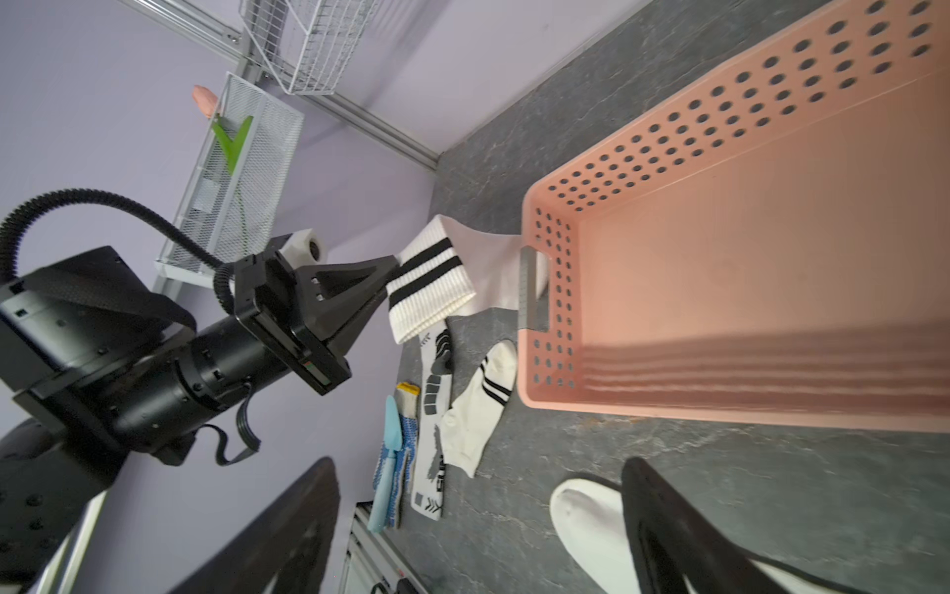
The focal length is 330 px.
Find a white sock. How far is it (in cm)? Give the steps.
Position in the image: (470, 421)
Edge pixels: (450, 463), (507, 340)
Size in pixels = √((507 - 450)² + (463 - 340)²) = 136 px
True size ≈ 18.0 cm
Depth = focal length × true size / size in pixels = 330 × 18.0 / 136 = 43.7 cm
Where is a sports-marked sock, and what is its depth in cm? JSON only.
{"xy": [433, 339], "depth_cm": 56.8}
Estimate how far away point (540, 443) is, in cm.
36.5
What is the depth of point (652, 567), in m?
0.081
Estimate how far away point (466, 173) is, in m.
0.644
